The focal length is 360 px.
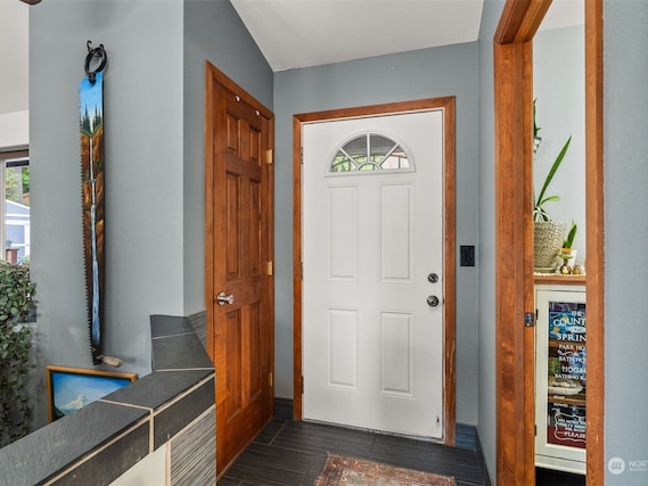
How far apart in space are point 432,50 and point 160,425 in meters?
2.35

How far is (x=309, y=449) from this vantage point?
2.08m

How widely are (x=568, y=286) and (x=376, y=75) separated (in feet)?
5.34

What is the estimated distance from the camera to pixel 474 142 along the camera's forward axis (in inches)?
82.8

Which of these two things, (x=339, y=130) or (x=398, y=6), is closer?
(x=398, y=6)

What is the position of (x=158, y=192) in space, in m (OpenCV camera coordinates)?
(-0.74, -0.22, 1.61)

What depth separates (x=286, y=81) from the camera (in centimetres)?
245

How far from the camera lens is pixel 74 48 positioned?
69.5 inches

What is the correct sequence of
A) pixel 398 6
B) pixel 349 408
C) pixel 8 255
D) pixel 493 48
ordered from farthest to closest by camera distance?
pixel 8 255 → pixel 349 408 → pixel 398 6 → pixel 493 48

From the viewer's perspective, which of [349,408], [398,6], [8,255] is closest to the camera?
[398,6]

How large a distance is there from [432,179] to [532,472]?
151cm

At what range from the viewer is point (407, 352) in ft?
7.30

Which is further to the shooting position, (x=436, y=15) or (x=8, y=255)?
(x=8, y=255)

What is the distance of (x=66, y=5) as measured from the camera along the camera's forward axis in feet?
5.86

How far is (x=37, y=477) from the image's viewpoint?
17.2 inches

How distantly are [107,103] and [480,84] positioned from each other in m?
1.97

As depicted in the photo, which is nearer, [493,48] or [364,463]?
[493,48]

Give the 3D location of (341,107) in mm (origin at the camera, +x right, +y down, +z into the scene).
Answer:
(113, -888, 2341)

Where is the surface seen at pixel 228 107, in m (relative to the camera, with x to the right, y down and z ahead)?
(-0.52, -0.74, 1.95)

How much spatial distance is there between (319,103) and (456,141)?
36.2 inches

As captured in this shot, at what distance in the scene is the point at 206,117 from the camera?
5.70 ft

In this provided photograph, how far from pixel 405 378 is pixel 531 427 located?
2.90 ft

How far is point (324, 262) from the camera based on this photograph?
238 cm
